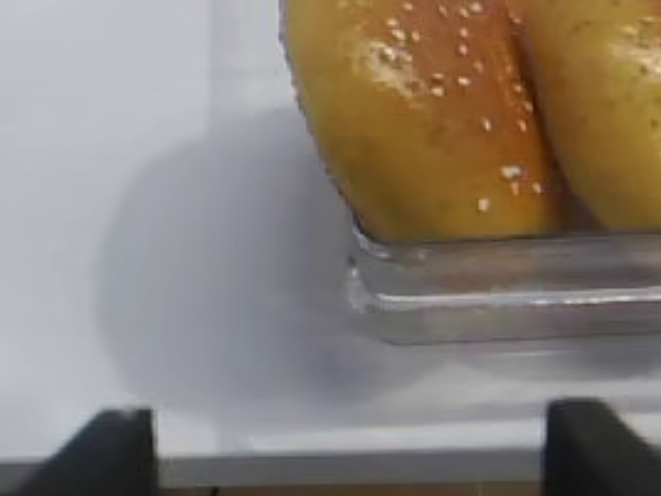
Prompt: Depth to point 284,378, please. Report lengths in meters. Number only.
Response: 0.285

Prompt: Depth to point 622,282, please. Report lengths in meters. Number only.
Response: 0.242

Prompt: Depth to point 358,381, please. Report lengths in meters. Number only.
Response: 0.284

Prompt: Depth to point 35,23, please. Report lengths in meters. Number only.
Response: 0.352

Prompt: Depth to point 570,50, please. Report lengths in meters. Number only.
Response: 0.250

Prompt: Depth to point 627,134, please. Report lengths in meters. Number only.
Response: 0.242

